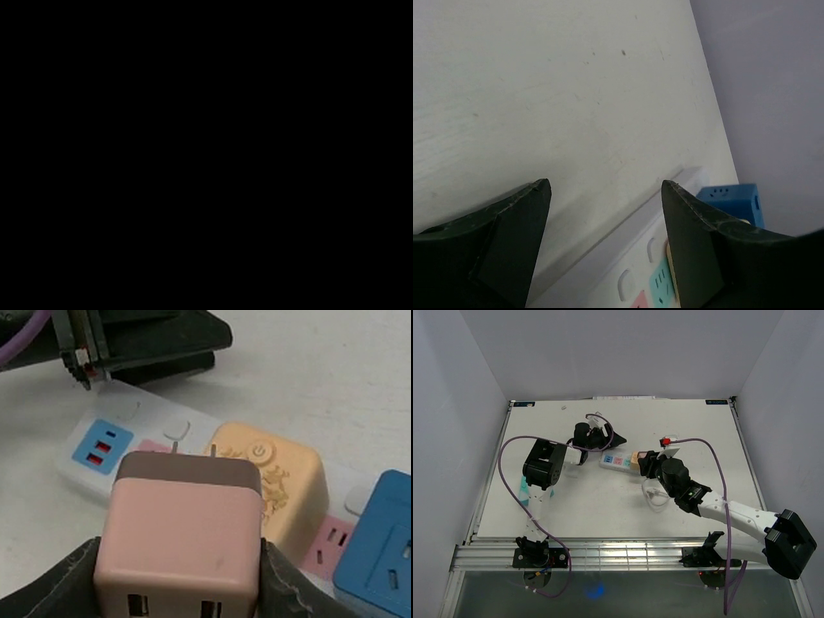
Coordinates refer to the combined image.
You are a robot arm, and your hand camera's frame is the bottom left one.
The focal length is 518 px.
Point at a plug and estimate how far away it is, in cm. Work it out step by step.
Location: (175, 548)
Edges: (103, 535), (260, 550)
Span in the image = √((260 - 103)² + (550 - 535)²) = 158 px
Real span ≈ 3.9 cm
Depth = focal length × real span / span in the image = 518 × 3.9 / 158 = 12.8 cm
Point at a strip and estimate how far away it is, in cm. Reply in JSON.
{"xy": [96, 450], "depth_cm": 34.8}
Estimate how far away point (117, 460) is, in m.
0.340
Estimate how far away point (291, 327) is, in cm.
38.1
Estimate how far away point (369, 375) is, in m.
0.348
